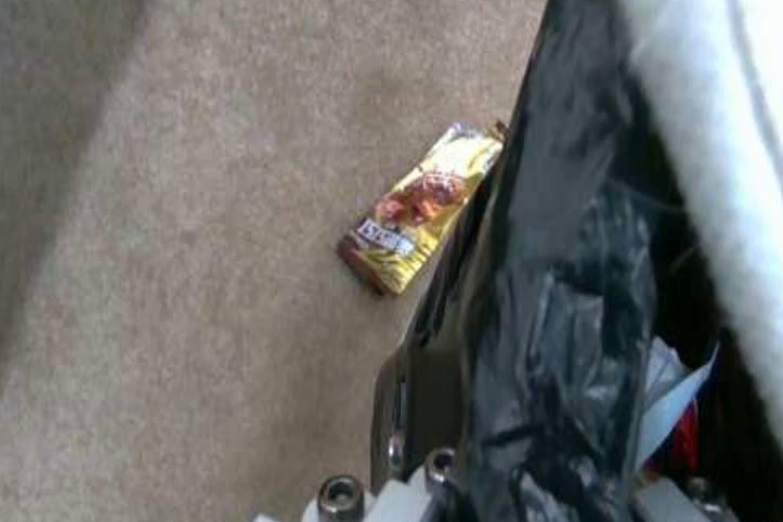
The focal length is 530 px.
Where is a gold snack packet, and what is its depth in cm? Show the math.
Pixel: (409, 221)
Edges: (361, 278), (481, 132)
Size in pixels = sqrt((481 - 361)^2 + (278 - 132)^2) = 189 px
True size: about 17.6 cm
Distance = focal length * true size / size in pixels = 530 * 17.6 / 189 = 49.4 cm
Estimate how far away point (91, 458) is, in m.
0.41
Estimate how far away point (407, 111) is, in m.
0.57
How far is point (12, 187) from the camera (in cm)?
44.1
